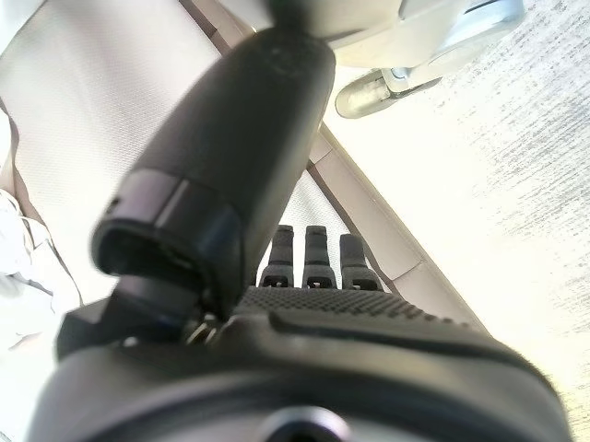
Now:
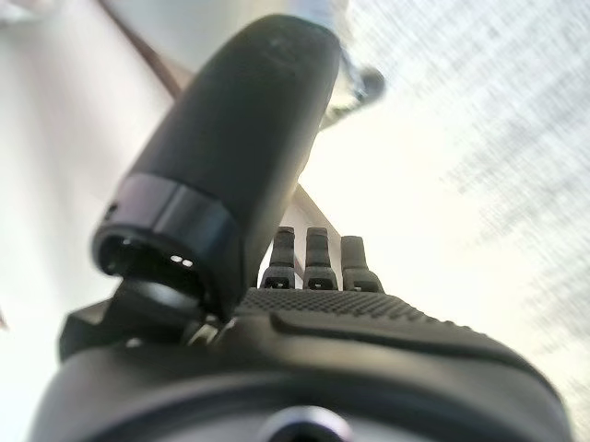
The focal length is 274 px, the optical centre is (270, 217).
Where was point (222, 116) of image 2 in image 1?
on the gripper
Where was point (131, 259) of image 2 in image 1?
on the gripper
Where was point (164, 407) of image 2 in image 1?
on the gripper
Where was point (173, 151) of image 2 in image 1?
on the gripper
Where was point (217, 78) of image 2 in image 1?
on the gripper
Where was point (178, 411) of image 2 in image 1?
on the gripper
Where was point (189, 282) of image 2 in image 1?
on the gripper
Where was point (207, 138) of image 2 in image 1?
on the gripper
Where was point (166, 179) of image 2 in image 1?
on the gripper
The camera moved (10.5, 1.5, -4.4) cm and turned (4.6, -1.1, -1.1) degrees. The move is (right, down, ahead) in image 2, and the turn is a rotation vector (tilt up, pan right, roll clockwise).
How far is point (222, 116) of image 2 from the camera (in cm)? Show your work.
In image 1: it moves with the camera, so can't triangulate
Estimated depth: about 6.2 cm
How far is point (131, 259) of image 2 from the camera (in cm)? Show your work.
In image 1: it moves with the camera, so can't triangulate
Estimated depth: about 5.6 cm
